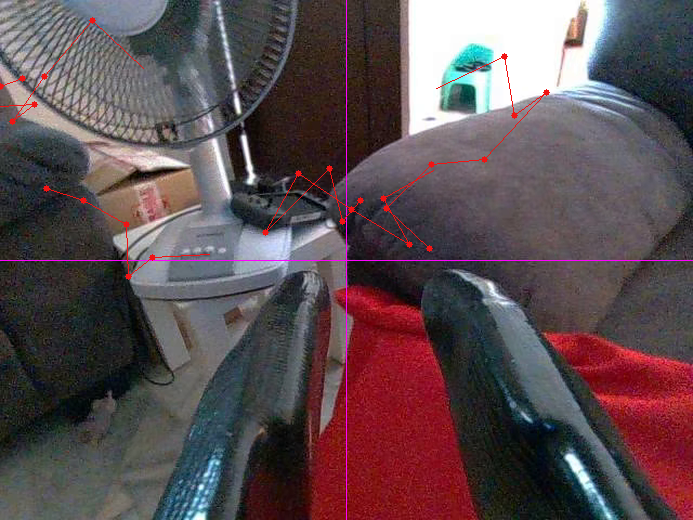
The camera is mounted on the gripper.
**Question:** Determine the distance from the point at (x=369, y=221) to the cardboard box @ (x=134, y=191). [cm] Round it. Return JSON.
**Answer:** {"value_cm": 67}

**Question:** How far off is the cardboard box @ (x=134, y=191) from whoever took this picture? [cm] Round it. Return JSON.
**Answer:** {"value_cm": 88}

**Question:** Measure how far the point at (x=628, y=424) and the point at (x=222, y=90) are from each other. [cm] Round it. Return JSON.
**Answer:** {"value_cm": 52}

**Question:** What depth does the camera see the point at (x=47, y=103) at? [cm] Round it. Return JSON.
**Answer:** {"value_cm": 49}

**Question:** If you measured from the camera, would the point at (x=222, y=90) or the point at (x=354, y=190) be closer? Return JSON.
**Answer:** {"value": "point at (x=354, y=190)"}

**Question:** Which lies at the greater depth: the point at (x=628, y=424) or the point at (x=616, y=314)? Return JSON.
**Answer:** {"value": "point at (x=616, y=314)"}

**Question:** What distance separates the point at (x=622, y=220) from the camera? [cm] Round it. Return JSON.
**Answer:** {"value_cm": 42}

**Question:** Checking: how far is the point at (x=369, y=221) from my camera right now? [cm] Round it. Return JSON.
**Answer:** {"value_cm": 40}

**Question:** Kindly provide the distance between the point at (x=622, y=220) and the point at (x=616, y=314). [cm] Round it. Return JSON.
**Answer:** {"value_cm": 9}

